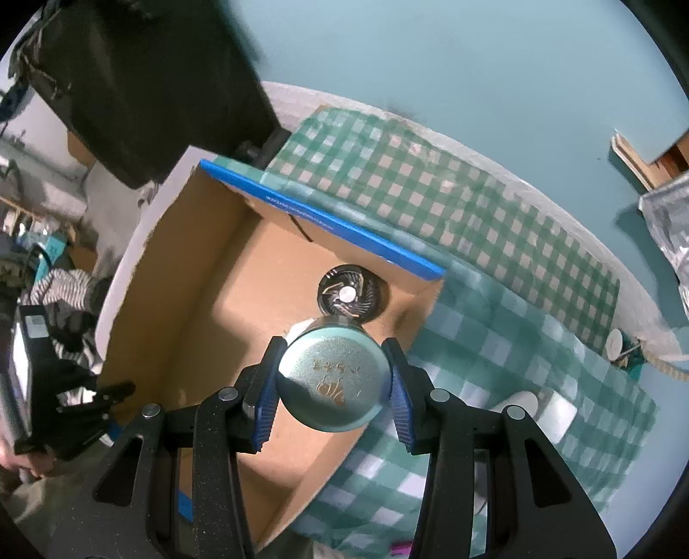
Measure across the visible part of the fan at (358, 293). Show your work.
Real size ~ 6.2 cm
Opposite edges: (319, 284), (382, 300)
Apparent size = sqrt((382 - 319)**2 + (300 - 284)**2) = 65 px
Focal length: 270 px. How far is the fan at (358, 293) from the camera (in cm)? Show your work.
Depth = focal length * real size / apparent size = 270 * 6.2 / 65 = 25.8 cm
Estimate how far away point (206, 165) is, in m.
0.199
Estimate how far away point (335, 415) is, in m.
0.096
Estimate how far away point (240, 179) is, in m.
0.190
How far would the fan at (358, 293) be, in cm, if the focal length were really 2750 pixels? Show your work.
Depth = focal length * real size / apparent size = 2750 * 6.2 / 65 = 262.3 cm
